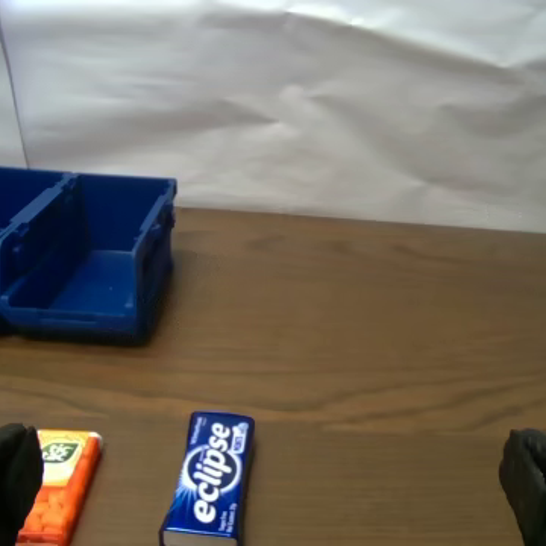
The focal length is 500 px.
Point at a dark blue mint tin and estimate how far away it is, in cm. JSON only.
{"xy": [203, 517], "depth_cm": 23.6}
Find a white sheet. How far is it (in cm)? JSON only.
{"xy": [507, 114], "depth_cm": 55.8}
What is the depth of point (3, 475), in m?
0.086
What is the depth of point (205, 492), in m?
0.248
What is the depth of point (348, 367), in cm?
37.7
